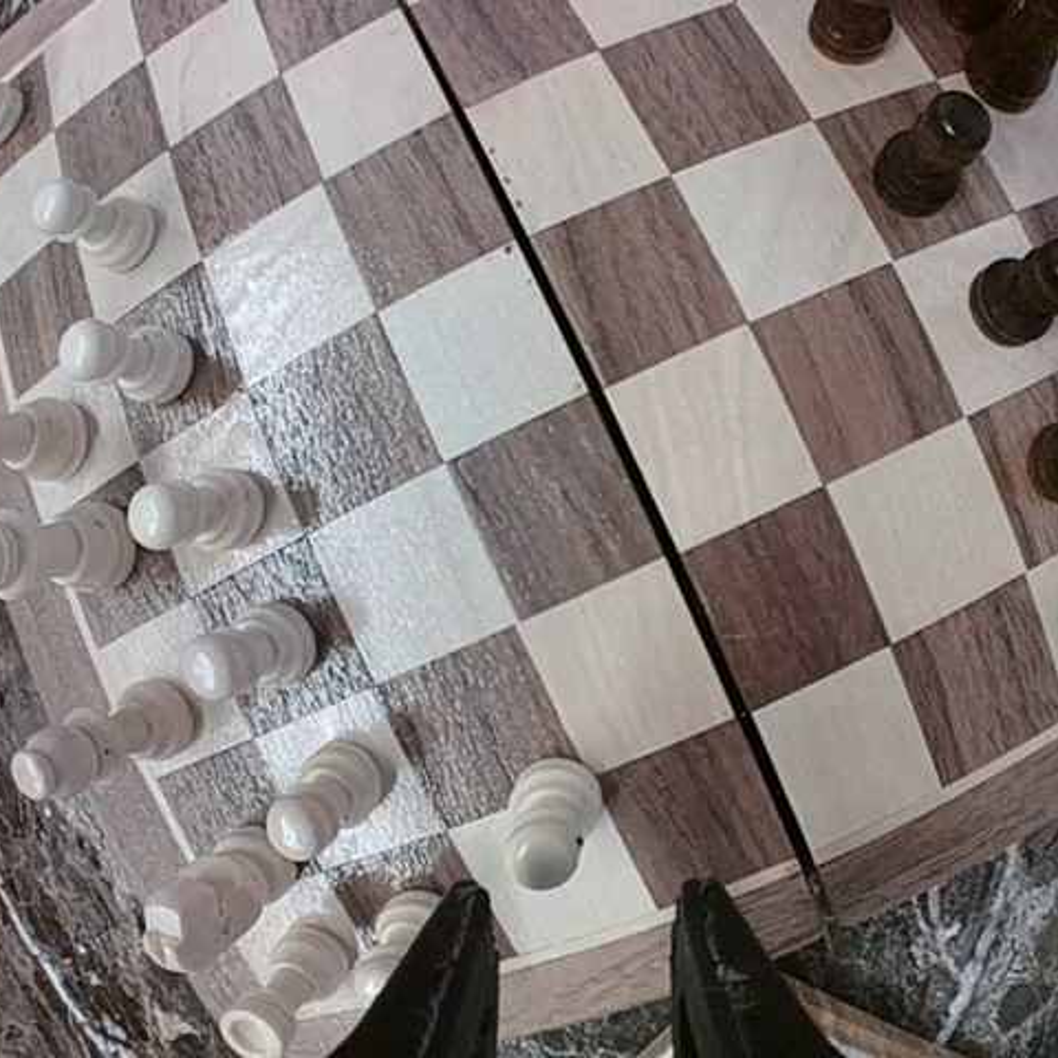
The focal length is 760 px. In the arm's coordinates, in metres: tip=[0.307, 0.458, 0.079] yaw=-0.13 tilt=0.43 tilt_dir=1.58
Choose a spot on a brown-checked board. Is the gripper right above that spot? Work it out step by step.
Brown-checked board: at (627, 662)
Where the gripper would land: (596, 826)
Gap right in the picture ~ 0.005 m
Gap up in the picture ~ 0.029 m
Picture right, in the arm's axes = (cos(yaw), sin(yaw)) = (cos(-0.13), sin(-0.13)) = (0.992, -0.130)
Picture up, in the arm's axes = (-sin(yaw), cos(yaw)) = (0.130, 0.992)
Move = gap right * picture right + gap up * picture up = 0.005 * (0.992, -0.130) + 0.029 * (0.130, 0.992) = (0.009, 0.028) m
New position = tip + move = (0.307, 0.458) + (0.009, 0.028) = (0.316, 0.486) m
Distance to move = sqrt(0.009**2 + 0.028**2) = 0.029 m
Lined up (within 0.02 m)? 0.029 >= 0.02, so no
